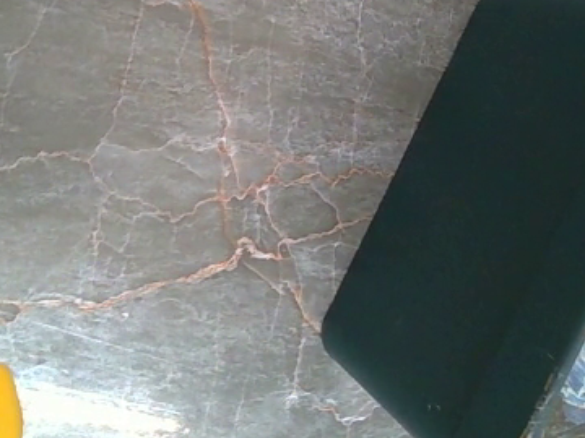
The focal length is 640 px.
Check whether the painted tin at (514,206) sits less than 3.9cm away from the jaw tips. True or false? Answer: False
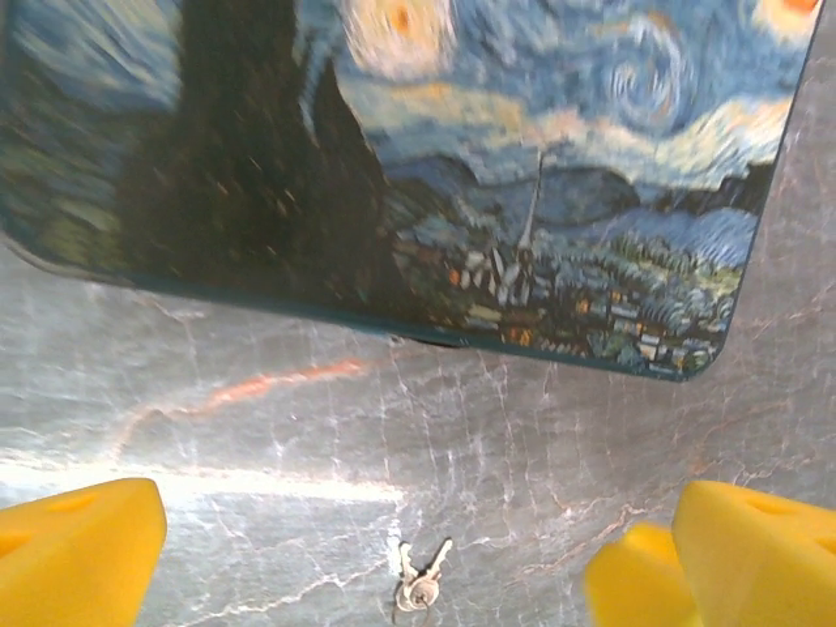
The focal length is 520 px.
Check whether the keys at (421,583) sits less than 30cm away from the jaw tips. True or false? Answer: True
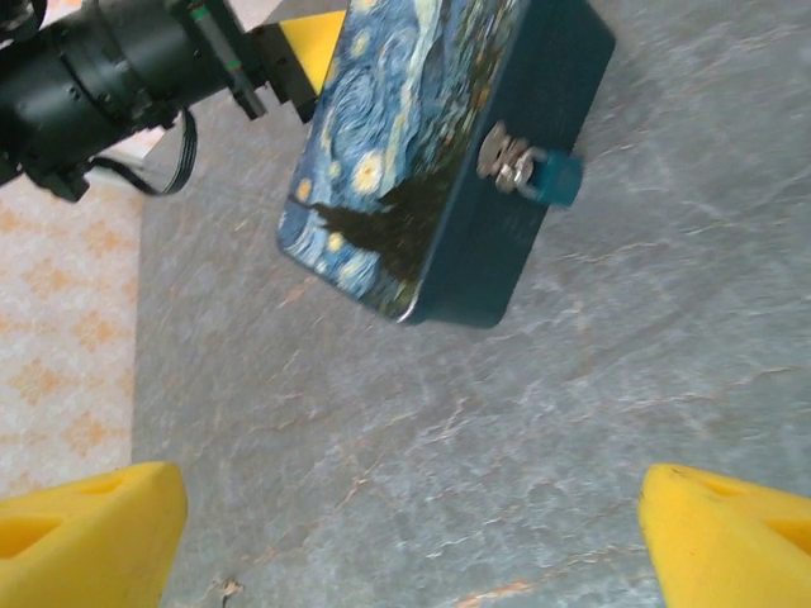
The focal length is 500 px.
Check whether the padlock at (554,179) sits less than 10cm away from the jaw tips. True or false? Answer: False
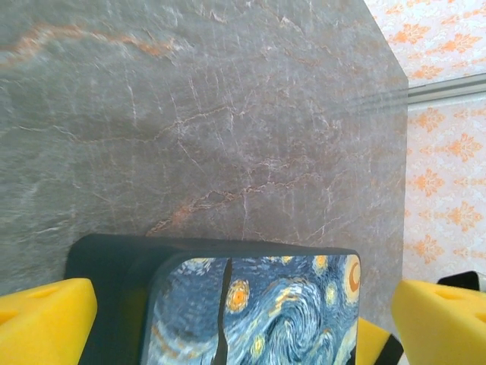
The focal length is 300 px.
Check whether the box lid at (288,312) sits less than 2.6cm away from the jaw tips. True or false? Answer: False
